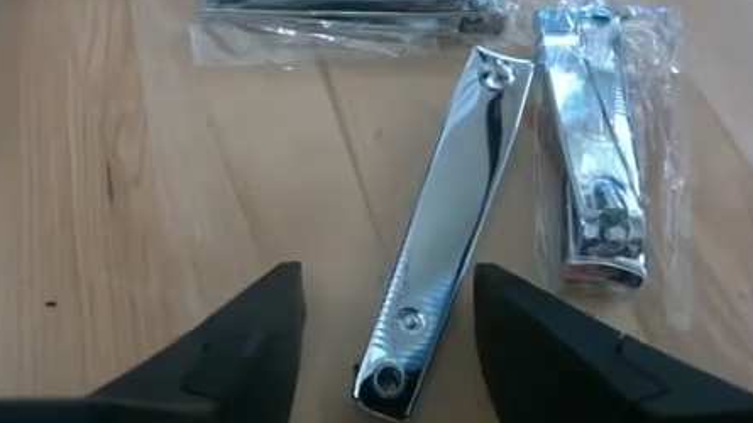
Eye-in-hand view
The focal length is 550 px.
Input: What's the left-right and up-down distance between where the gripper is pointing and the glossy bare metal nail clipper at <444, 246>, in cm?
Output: right by 0.9, then up by 1.0
